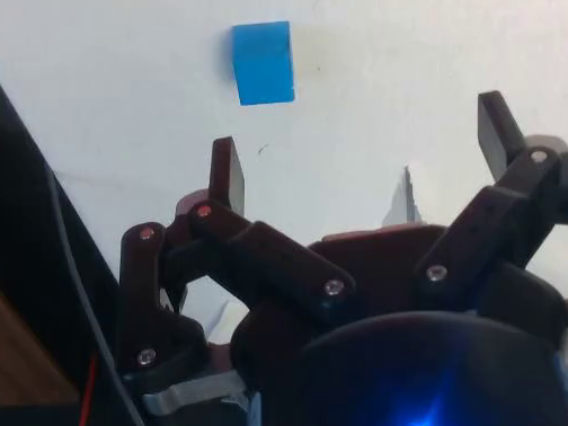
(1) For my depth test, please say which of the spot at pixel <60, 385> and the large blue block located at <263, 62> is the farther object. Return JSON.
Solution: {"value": "spot at pixel <60, 385>"}
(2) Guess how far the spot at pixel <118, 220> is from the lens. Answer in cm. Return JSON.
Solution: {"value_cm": 79.9}
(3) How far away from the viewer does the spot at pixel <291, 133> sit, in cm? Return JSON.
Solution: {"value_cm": 69.9}
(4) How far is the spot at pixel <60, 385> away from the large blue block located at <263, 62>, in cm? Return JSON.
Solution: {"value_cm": 85.3}
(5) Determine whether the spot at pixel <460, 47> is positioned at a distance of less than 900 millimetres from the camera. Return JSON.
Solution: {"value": true}
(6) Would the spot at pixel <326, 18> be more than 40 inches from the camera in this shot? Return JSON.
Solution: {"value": false}
